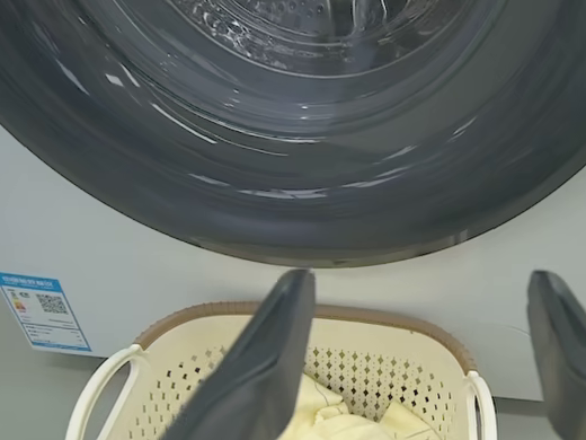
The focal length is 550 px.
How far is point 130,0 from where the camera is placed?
397mm

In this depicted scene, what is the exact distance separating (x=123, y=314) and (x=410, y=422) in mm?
288

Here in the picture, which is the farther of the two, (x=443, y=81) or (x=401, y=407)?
(x=401, y=407)

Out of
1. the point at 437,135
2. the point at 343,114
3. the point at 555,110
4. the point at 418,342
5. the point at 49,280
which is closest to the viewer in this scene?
the point at 555,110

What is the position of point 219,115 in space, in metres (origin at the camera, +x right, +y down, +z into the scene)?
(-0.050, -0.074, 0.413)

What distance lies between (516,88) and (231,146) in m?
0.198

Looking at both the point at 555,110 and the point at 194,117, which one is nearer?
the point at 555,110

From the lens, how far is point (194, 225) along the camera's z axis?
1.407 ft

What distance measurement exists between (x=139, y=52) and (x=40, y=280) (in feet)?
0.860

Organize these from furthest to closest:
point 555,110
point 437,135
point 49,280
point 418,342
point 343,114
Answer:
1. point 49,280
2. point 418,342
3. point 343,114
4. point 437,135
5. point 555,110

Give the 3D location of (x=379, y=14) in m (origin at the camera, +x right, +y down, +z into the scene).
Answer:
(0.057, -0.139, 0.370)

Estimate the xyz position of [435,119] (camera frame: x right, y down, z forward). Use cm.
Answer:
(9.2, -6.6, 35.4)

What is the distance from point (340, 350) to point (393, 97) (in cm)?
24.7

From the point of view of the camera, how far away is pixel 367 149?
1.236ft

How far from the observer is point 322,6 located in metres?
0.386

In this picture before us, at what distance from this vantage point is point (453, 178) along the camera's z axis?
0.352 meters

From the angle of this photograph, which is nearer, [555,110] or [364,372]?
[555,110]

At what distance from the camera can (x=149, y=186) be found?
1.378ft

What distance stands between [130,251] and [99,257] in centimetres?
3.1

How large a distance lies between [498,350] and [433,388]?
71mm

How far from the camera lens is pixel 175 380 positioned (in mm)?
522

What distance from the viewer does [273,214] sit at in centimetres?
40.8

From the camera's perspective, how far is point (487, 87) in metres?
0.329
